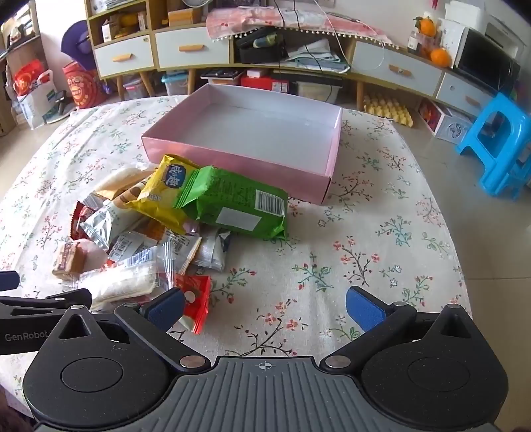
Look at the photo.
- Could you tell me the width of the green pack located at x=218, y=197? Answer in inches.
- 1.9 inches
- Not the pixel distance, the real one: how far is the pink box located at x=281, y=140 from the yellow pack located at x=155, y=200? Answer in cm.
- 21.5 centimeters
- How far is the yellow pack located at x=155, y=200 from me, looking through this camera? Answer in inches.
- 8.1 inches
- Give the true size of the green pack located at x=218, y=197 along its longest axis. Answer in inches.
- 4.0 inches
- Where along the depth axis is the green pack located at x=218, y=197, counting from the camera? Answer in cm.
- 20.3 centimeters
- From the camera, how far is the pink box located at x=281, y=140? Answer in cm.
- 34.9 centimeters
